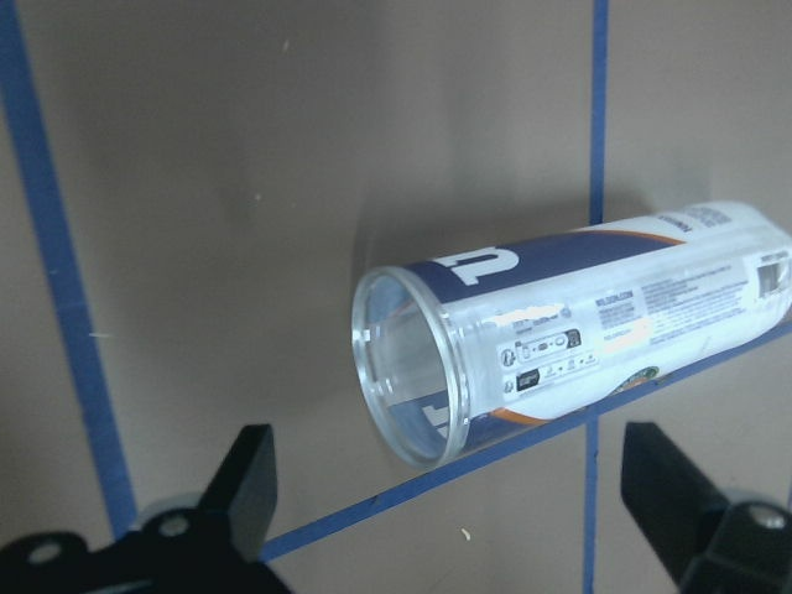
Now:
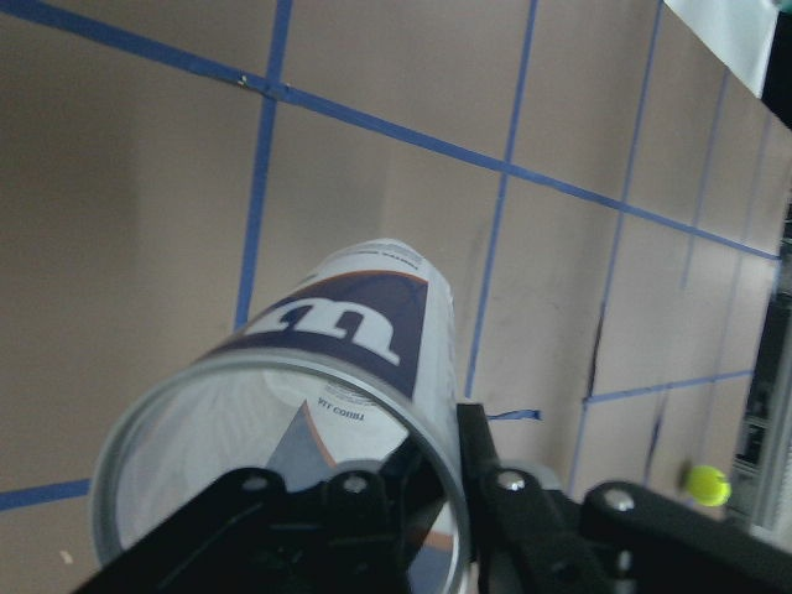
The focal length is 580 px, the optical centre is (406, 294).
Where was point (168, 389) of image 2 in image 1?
moved
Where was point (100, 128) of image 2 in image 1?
[435, 55]
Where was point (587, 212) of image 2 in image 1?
out of view
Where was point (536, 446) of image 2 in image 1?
out of view
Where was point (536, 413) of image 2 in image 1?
out of view
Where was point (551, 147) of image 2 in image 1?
out of view
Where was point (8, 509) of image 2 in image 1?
[424, 495]
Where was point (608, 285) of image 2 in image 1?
out of view
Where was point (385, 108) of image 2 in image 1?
out of view
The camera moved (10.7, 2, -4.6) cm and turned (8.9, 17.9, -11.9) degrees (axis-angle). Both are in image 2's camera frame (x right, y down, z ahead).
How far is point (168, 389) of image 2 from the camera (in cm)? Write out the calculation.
Same point in image 1: it moved, so can't triangulate
Depth by eye ≈ 14.3 cm
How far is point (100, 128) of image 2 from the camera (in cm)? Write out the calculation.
Same point in image 1: (435, 55)
Lens distortion: small
Without the rotation = (435, 55) rotated by (-8.9, -17.9, 11.9) degrees = (293, 143)
Disparity in x = 293 - 100 = 193 px
Pixels from centre = 293 - 406 = -113 px
Depth = (focal length × move right - pixels from centre × move ahead) / disparity = (580 × 10.7 - (-113) × (-4.6)) / 193 = (6206 - 519.8) / 193 = 5686.2 / 193 = 29.5 cm
